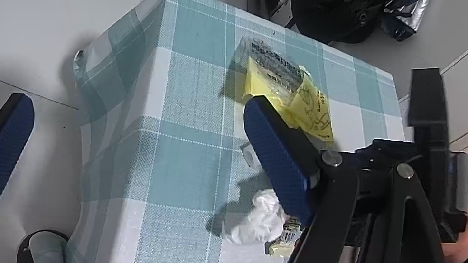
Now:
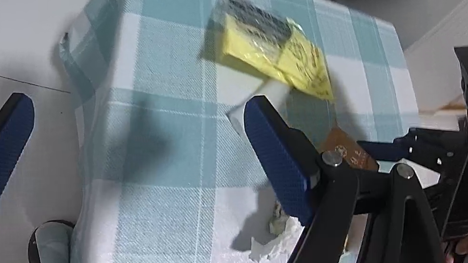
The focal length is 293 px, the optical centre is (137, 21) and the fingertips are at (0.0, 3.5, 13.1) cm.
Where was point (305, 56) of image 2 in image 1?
[312, 101]
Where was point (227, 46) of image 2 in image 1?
[249, 88]
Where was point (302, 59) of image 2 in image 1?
[309, 103]
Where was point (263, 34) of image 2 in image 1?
[279, 78]
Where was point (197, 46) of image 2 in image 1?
[219, 83]
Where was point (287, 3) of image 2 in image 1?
[299, 49]
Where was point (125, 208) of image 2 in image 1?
[146, 226]
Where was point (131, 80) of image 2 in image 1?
[160, 110]
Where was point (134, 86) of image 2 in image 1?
[163, 116]
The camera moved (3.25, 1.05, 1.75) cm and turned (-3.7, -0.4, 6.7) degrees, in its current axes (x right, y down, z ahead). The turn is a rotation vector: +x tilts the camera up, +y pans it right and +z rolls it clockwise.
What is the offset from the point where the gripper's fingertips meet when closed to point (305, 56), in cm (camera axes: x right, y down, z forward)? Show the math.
In image 1: (312, 101)
Lens distortion: too large to triangulate
Depth: about 24.8 cm
Right of the camera: about 16.3 cm
Down from the camera: about 3.4 cm
Offset = (right, down, depth) - fingertips = (16.3, 3.4, 24.8) - (0.0, 3.5, 13.1) = (16.3, -0.1, 11.7) cm
Between the fingers? no
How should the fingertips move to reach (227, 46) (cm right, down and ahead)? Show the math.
In image 1: (249, 88)
Lens distortion: too large to triangulate
Depth: about 21.1 cm
Right of the camera: about 6.7 cm
Down from the camera: about 1.8 cm
Offset = (right, down, depth) - fingertips = (6.7, 1.8, 21.1) - (0.0, 3.5, 13.1) = (6.7, -1.7, 8.0) cm
Between the fingers? no
